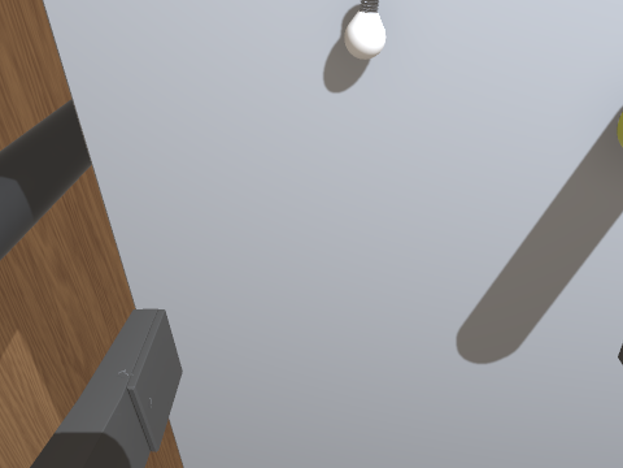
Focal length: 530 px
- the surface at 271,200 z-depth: 0.412 m.
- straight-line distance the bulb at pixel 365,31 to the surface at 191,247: 0.224 m.
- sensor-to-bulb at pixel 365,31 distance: 0.317 m.
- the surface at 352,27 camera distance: 0.321 m.
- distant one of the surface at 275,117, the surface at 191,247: The surface at 191,247.
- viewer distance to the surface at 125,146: 0.394 m.
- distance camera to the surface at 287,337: 0.488 m.
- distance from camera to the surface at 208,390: 0.532 m.
